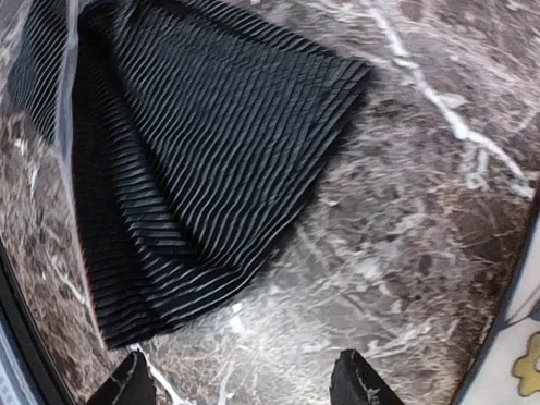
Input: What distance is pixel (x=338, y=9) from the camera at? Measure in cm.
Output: 20.0 cm.
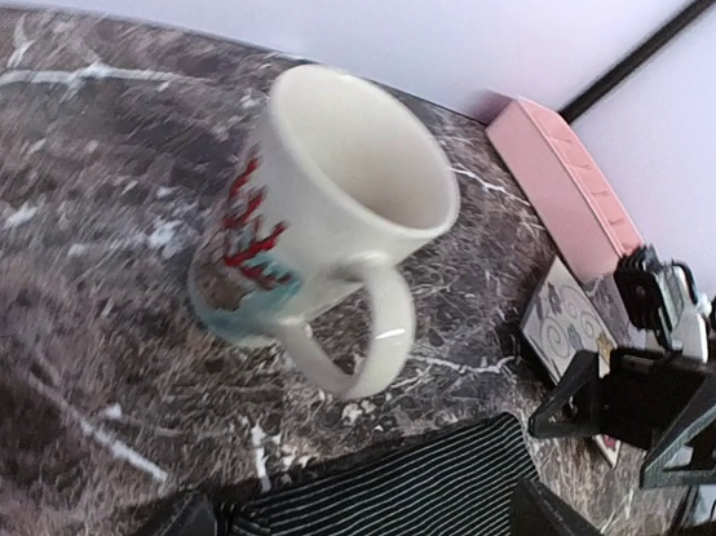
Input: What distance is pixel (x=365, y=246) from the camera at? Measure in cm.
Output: 15.9 cm.
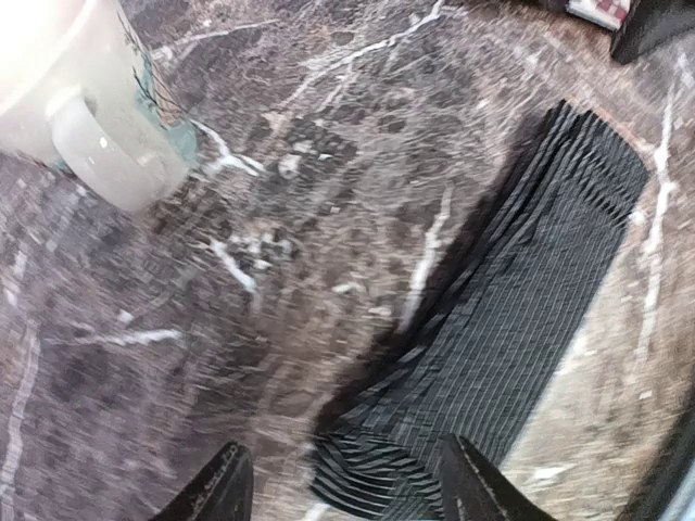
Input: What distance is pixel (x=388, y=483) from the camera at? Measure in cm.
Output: 16.7 cm.
